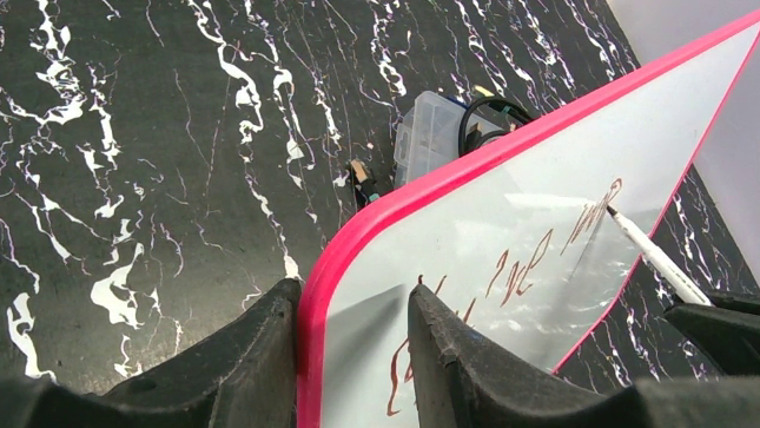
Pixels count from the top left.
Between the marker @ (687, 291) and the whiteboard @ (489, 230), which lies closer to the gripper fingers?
whiteboard
